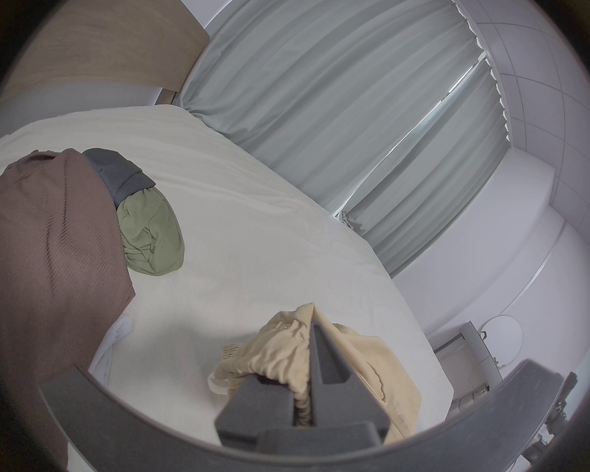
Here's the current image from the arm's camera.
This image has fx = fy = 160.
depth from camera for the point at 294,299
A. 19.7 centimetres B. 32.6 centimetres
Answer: B.
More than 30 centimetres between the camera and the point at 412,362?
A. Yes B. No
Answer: A.
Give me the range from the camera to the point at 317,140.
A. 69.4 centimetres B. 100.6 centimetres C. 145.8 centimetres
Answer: B.
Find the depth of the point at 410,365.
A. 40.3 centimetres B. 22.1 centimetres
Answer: A.
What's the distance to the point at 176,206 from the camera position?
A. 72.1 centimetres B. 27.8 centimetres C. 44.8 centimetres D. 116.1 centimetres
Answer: B.
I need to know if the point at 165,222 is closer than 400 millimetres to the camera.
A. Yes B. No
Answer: A.
